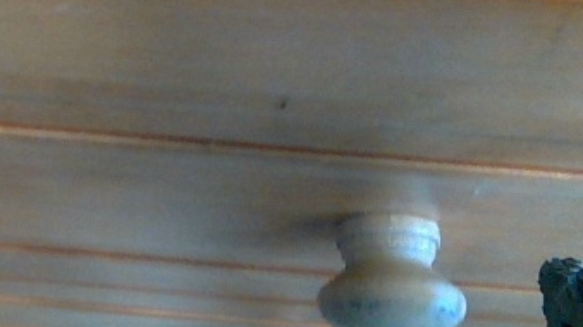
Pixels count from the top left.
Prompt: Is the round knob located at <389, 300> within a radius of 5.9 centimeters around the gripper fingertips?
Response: Yes

